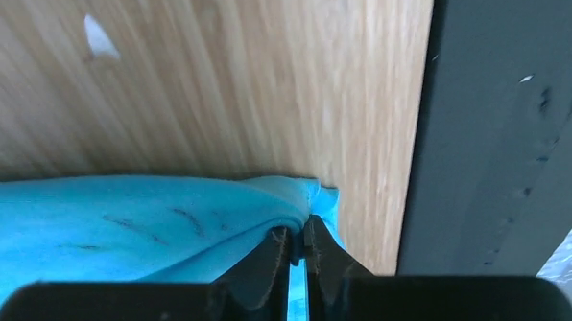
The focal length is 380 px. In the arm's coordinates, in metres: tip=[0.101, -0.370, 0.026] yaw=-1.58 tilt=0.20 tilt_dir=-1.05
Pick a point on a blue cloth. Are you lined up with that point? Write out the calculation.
Blue cloth: at (94, 227)
Spot straight below the gripper: (293, 192)
Error right in the picture ~ -0.073 m
Error up in the picture ~ 0.011 m (measured parallel to the ground, though from here the point appears below the landing spot)
Picture right, in the arm's axes = (cos(yaw), sin(yaw)) = (cos(-1.58), sin(-1.58)) = (-0.009, -1.000)
Picture up, in the arm's axes = (-sin(yaw), cos(yaw)) = (1.000, -0.009)
Move = error right * picture right + error up * picture up = -0.073 * (-0.009, -1.000) + 0.011 * (1.000, -0.009) = (0.012, 0.073) m
New position = tip + move = (0.101, -0.370) + (0.012, 0.073) = (0.113, -0.297) m
Distance to move = sqrt(0.012**2 + 0.073**2) = 0.074 m
Lined up (within 0.02 m)? 0.074 >= 0.02, so no
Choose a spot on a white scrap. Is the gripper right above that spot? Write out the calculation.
White scrap: at (101, 45)
Spot straight below the gripper: (293, 192)
Error right in the picture ~ -0.053 m
Error up in the picture ~ 0.072 m
Picture right, in the arm's axes = (cos(yaw), sin(yaw)) = (cos(-1.58), sin(-1.58)) = (-0.009, -1.000)
Picture up, in the arm's axes = (-sin(yaw), cos(yaw)) = (1.000, -0.009)
Move = error right * picture right + error up * picture up = -0.053 * (-0.009, -1.000) + 0.072 * (1.000, -0.009) = (0.072, 0.052) m
New position = tip + move = (0.101, -0.370) + (0.072, 0.052) = (0.173, -0.318) m
Distance to move = sqrt(0.072**2 + 0.052**2) = 0.089 m
Lined up (within 0.02 m)? 0.089 >= 0.02, so no
